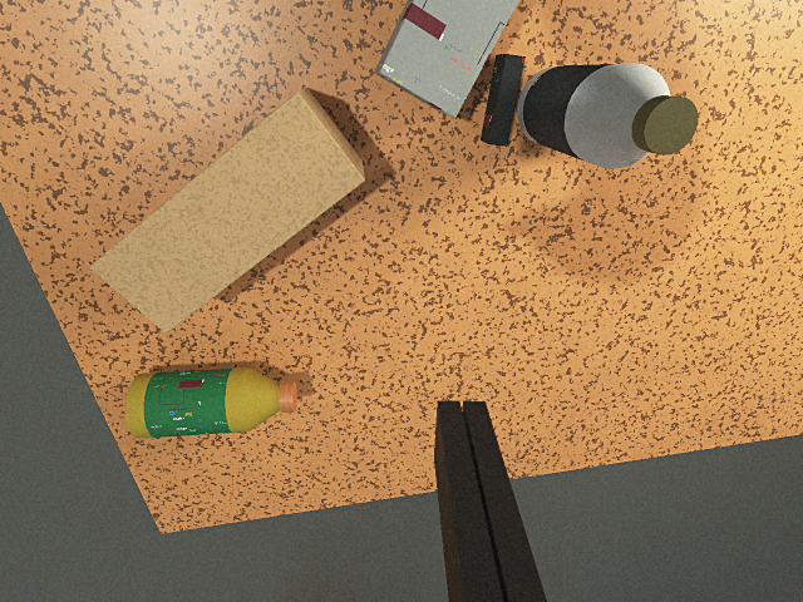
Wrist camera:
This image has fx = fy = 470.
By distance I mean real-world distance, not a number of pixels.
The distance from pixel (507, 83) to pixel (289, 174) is 7.2 inches.
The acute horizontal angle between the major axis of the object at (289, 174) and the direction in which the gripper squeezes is 37 degrees.
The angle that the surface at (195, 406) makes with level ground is 29 degrees.
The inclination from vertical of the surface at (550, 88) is 0 degrees.
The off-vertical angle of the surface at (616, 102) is 29 degrees.
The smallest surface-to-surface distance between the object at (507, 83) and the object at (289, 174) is 4.1 inches.
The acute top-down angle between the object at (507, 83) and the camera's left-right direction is 83 degrees.
